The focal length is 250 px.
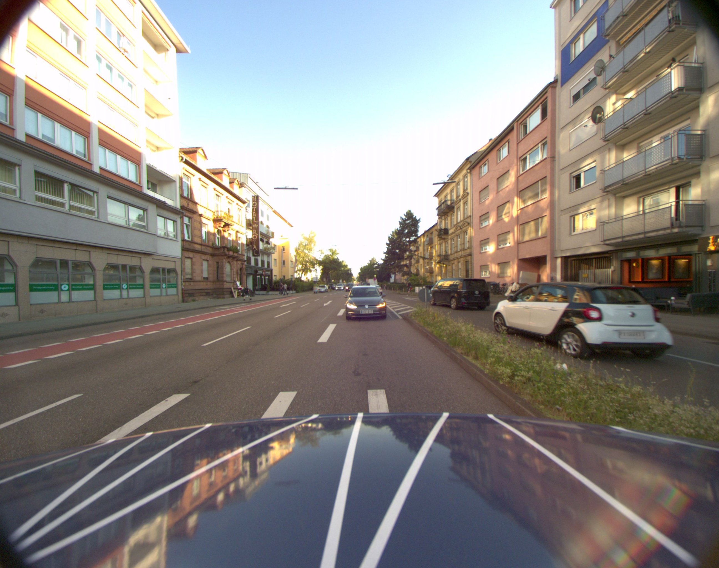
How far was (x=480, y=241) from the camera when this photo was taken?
2951 cm

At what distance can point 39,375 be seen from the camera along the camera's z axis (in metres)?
5.24

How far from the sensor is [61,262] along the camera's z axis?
13.3 metres

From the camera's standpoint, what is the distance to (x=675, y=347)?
12.9ft

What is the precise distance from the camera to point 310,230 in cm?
5766

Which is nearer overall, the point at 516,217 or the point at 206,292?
the point at 516,217

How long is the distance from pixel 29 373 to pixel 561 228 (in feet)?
81.6

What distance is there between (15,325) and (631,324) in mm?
20900

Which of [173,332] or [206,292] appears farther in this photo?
[206,292]

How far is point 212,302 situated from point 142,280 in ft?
20.0

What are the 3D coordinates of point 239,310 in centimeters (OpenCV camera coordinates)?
(-861, 168, 1790)

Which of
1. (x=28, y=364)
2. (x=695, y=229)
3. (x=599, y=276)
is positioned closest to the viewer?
(x=28, y=364)

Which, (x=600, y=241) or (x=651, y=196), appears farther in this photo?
(x=600, y=241)

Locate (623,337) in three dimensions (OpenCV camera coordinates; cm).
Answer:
(423, 82, 407)

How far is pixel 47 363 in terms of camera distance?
605cm

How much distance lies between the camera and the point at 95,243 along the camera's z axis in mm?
14604

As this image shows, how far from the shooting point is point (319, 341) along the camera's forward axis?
753cm

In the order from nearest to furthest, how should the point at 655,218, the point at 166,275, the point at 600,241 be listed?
1. the point at 655,218
2. the point at 600,241
3. the point at 166,275

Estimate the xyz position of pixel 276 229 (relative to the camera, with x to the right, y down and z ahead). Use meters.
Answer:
(-16.25, -11.05, 48.67)

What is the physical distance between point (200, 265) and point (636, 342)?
96.5 ft

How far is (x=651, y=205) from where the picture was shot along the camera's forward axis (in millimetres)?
12891

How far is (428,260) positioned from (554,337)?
46.5 m

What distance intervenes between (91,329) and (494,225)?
3107 cm
